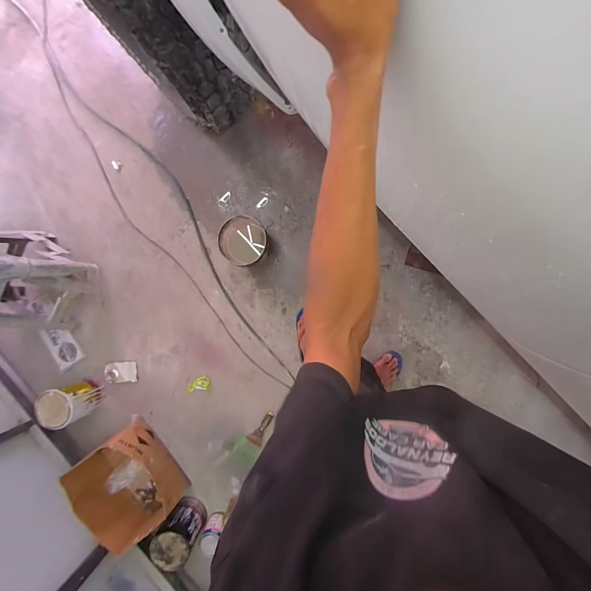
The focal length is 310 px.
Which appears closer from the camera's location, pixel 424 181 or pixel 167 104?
pixel 424 181

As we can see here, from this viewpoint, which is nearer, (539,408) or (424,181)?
(424,181)

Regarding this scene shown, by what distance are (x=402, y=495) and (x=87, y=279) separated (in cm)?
167.3

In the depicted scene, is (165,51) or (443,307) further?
(443,307)

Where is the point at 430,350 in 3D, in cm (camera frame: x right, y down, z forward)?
(61.4, 25.0, 142.4)

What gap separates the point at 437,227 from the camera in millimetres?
457

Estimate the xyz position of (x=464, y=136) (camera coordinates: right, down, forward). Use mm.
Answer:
(168, -158, 312)

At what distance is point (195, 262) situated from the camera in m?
1.524

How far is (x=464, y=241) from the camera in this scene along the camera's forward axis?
16.85 inches

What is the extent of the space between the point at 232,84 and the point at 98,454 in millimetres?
1635

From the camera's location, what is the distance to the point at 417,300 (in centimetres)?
142.5

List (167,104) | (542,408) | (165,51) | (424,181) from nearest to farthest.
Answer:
(424,181)
(165,51)
(542,408)
(167,104)

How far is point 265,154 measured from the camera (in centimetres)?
149.1

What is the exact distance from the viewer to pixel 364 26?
0.766 ft

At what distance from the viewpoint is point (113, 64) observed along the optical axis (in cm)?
149.0

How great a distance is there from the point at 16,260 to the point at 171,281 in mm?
578

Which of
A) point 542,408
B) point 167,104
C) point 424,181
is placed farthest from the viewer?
point 167,104

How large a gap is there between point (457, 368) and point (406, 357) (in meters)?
0.236

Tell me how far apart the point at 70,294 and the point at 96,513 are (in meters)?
1.009

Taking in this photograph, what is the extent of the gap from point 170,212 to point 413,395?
1404mm

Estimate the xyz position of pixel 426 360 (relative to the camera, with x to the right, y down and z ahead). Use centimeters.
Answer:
(59.4, 29.7, 142.3)

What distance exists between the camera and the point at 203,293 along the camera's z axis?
5.019ft

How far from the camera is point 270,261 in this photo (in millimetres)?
1493
